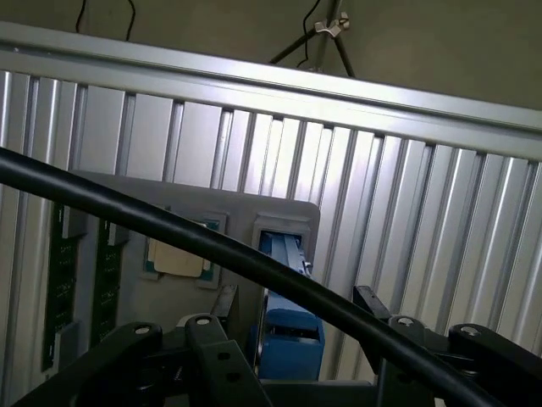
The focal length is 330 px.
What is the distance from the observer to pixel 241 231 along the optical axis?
0.26 metres

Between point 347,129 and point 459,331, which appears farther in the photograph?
point 347,129

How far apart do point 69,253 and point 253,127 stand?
6.87 inches

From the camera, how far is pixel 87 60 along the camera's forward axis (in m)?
0.26

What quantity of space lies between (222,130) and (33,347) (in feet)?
0.81

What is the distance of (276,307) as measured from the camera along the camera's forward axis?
10.3 centimetres

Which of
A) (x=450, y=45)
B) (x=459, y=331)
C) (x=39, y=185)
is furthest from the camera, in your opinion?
(x=450, y=45)

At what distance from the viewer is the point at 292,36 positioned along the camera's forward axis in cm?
108.5

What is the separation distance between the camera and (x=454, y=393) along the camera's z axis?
7.1cm

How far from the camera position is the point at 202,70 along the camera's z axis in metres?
0.26

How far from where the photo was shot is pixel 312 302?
0.08m

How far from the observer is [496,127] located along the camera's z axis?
256 mm

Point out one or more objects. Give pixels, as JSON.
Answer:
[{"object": "black cable", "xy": [255, 264]}]

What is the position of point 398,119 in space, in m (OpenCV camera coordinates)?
(0.099, -0.068, 0.257)

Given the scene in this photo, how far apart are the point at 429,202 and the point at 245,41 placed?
39.95 inches

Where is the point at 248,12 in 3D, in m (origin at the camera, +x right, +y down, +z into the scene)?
(-0.074, -0.644, 1.094)

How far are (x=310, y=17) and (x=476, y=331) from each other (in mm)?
1183

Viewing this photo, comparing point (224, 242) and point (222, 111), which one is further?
point (222, 111)
